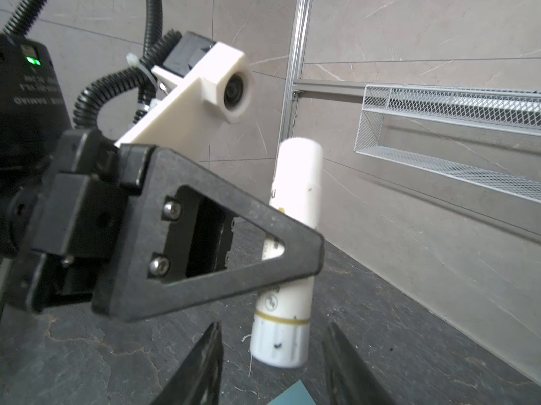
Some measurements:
Prompt: From the camera's point of view, is pixel [536, 277] or pixel [98, 218] farther away?
Response: Pixel [536, 277].

Prompt: Which one's further back, pixel [202, 364] or pixel [266, 339]?
Response: Pixel [266, 339].

Prompt: Tell me the distance from the viewpoint to pixel [49, 104].
Response: 131 mm.

Prompt: What distance separates pixel [238, 12] from the camera?
Response: 615 mm.

Prompt: depth from camera for pixel [233, 81]
Response: 136 mm.

Prompt: In three-dimensional space, how far apart are pixel [202, 364] and pixel [98, 218]?
Response: 63 mm.

Prompt: How distant is pixel [238, 12] from pixel [536, 277]?
Response: 854 mm.

